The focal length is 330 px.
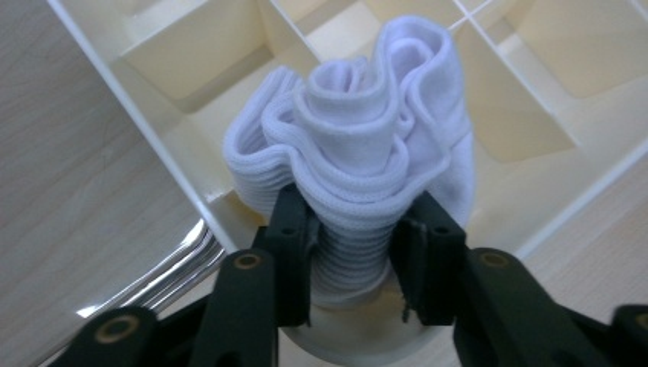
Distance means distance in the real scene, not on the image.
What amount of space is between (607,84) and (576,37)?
27 mm

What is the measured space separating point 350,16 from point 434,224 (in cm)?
14.0

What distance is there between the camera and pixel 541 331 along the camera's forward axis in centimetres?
5.0

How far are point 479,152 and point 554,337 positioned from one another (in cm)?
13.3

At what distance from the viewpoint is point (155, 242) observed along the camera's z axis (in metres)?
0.158

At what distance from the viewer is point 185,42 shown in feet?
0.434

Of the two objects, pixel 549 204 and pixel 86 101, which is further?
pixel 86 101

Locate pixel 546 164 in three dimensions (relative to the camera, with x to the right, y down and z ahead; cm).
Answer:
(8.9, -0.8, 13.2)

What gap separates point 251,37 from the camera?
0.516ft

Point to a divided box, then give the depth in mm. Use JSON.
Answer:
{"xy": [144, 121], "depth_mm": 87}

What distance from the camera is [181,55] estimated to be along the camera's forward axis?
13.7 centimetres

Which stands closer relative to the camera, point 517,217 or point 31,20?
point 517,217

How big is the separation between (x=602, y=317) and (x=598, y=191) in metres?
0.117

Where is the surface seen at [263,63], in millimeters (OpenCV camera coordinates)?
(-31, -61, 169)

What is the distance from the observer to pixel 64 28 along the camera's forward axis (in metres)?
0.170

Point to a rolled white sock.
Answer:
[359, 144]

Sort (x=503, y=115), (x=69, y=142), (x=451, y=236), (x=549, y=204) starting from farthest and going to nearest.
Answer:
(x=69, y=142), (x=503, y=115), (x=549, y=204), (x=451, y=236)

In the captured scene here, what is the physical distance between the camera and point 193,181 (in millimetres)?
92

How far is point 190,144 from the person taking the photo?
0.132m
